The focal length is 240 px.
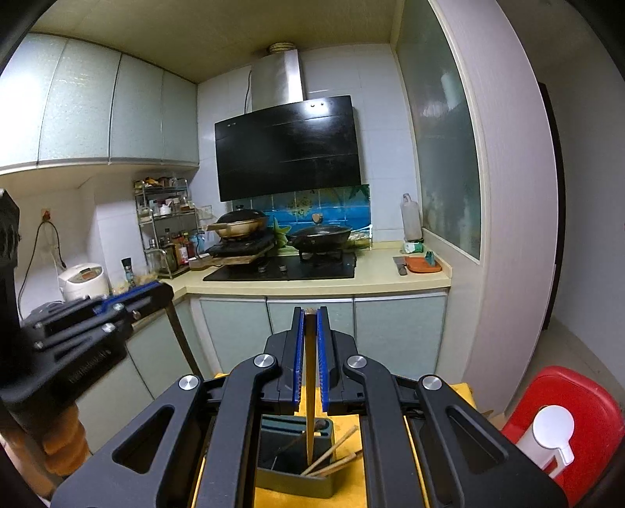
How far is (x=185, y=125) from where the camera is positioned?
4.267ft

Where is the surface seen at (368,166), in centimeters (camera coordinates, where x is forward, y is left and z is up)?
(129.8, -33.8, 52.0)

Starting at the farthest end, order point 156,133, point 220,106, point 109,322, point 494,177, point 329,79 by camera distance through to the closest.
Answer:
point 220,106 → point 329,79 → point 156,133 → point 494,177 → point 109,322

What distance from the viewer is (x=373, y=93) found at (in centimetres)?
117.5

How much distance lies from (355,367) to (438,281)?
2.923ft

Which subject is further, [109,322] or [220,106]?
[220,106]

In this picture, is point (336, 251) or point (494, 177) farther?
point (336, 251)

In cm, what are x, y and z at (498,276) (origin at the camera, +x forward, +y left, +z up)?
(52.6, -53.0, -5.5)

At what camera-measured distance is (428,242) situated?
3.700 feet

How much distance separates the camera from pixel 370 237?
4.578ft

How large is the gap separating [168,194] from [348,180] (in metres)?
1.125

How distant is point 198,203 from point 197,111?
71.2cm

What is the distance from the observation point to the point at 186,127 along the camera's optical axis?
1.318 meters

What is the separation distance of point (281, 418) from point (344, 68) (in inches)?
65.95

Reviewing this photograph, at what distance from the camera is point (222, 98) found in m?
1.343

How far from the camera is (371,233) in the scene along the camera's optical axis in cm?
139.4

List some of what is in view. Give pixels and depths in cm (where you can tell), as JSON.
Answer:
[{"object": "red chair", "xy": [578, 406]}, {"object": "pale bamboo chopstick", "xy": [311, 391]}, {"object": "white jug", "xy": [547, 438]}, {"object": "utensil holder", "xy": [293, 477]}, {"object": "wok", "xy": [320, 235], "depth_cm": 104.0}]

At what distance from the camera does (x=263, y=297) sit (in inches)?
39.38
